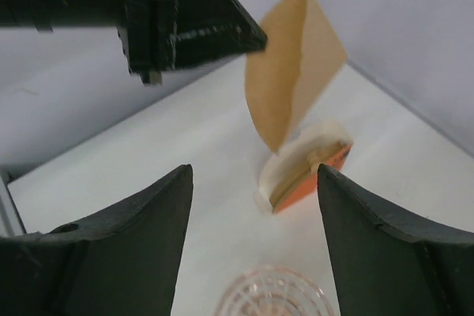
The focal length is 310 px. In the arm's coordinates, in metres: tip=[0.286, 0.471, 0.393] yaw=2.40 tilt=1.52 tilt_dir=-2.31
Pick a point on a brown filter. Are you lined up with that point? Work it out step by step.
Brown filter: pixel (288, 75)
Spot straight below the gripper: (254, 299)
Error right in the image ≈ 0.025 m
Error up in the image ≈ 0.094 m
Image right, in the arm's axes = (cos(yaw), sin(yaw)) = (cos(2.40), sin(2.40)) = (-0.737, 0.675)
Image up, in the arm's axes = (-sin(yaw), cos(yaw)) = (-0.675, -0.737)
Move = error right * image right + error up * image up = 0.025 * (-0.737, 0.675) + 0.094 * (-0.675, -0.737) = (-0.082, -0.052) m
New position = tip + move = (0.286, 0.471) + (-0.082, -0.052) = (0.204, 0.419) m
Length of the move = sqrt((-0.082)^2 + (-0.052)^2) = 0.097 m
Lined up (within 0.02 m)? 0.097 >= 0.02, so no
